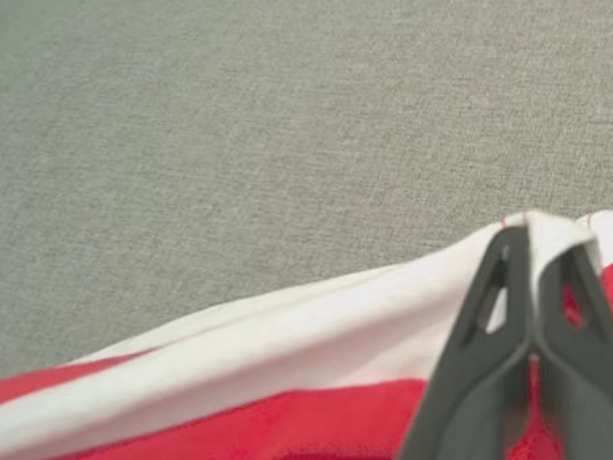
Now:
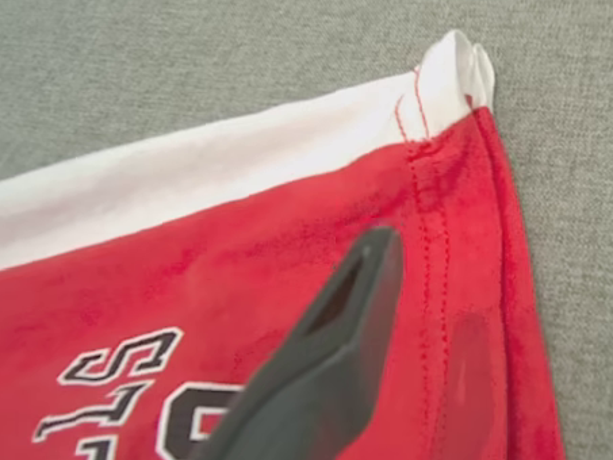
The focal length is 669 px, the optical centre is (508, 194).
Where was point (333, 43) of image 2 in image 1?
[479, 188]
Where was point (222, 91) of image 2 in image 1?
[379, 230]
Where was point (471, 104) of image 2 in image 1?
out of view
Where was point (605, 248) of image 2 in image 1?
out of view
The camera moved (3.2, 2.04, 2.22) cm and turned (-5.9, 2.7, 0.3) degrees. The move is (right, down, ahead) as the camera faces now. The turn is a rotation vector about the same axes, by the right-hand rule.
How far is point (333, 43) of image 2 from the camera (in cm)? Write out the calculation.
Match in image 1: (479, 188)
Lens distortion: small
Corrected for the turn = (479, 188) rotated by (5.9, -2.7, -0.3) degrees = (447, 119)
Shift in x = 447 - 333 = 114 px
Pixels from centre = 447 - 508 = -61 px
Depth = (focal length × move right - pixels from centre × move ahead) / shift = (669 × 3.2 - (-61) × 2.22) / 114 = (2140.8 - (-135.42)) / 114 = 2276.22 / 114 = 20.0 cm
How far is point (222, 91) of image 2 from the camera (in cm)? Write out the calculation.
Match in image 1: (379, 230)
Lens distortion: small
Corrected for the turn = (379, 230) rotated by (5.9, -2.7, -0.3) degrees = (346, 162)
Shift in x = 346 - 222 = 124 px
Pixels from centre = 346 - 508 = -162 px
Depth = (focal length × move right - pixels from centre × move ahead) / shift = (669 × 3.2 - (-162) × 2.22) / 124 = (2140.8 - (-359.64)) / 124 = 2500.44 / 124 = 20.2 cm
